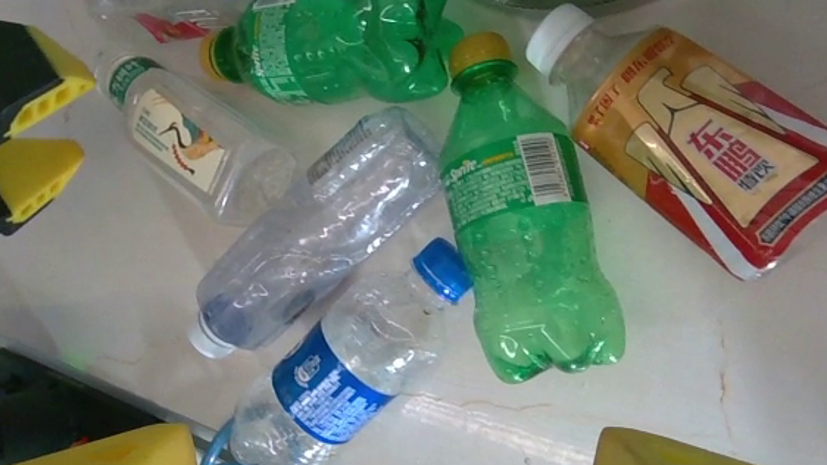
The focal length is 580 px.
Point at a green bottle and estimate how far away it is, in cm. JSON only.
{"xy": [548, 311], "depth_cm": 23.0}
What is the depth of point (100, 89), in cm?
37.2
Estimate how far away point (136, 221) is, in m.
0.42
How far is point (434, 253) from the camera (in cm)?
28.0
